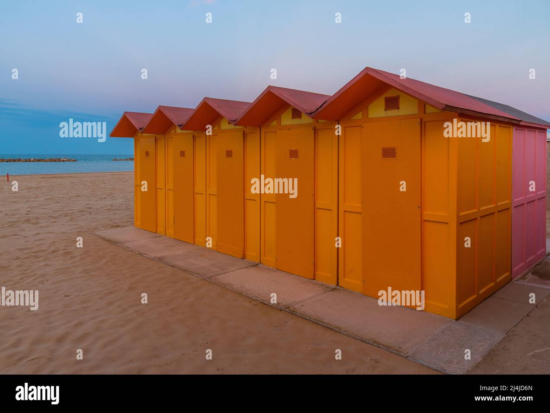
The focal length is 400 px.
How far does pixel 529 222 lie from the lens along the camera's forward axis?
7.60 metres

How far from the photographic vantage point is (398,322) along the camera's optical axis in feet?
16.6

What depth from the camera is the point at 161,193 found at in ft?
35.6

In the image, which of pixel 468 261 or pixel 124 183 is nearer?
pixel 468 261

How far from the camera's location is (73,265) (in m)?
7.93

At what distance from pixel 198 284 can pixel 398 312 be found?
3.23 m

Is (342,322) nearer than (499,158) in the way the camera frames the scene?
Yes

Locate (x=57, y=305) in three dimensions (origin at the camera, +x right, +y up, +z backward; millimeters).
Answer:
(-3178, -1439, -5849)

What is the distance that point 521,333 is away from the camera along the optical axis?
4.74 metres

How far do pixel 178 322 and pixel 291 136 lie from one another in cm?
363

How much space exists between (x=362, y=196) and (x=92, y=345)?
4041 millimetres

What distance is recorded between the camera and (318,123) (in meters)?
6.58

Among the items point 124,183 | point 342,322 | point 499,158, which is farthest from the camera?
point 124,183

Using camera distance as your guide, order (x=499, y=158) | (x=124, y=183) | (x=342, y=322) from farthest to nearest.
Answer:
(x=124, y=183), (x=499, y=158), (x=342, y=322)

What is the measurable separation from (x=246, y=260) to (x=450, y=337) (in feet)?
14.4

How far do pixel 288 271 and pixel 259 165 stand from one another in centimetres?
208

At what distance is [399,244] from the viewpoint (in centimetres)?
555

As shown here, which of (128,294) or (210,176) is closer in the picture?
(128,294)

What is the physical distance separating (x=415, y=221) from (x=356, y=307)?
1.43 meters

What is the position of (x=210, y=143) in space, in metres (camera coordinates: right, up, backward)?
(-1.45, 1.40, -9.01)

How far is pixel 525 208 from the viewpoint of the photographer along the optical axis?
7.35 metres

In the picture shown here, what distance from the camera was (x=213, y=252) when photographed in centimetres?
885

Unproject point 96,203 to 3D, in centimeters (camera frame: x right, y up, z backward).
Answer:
(-774, 11, -1742)
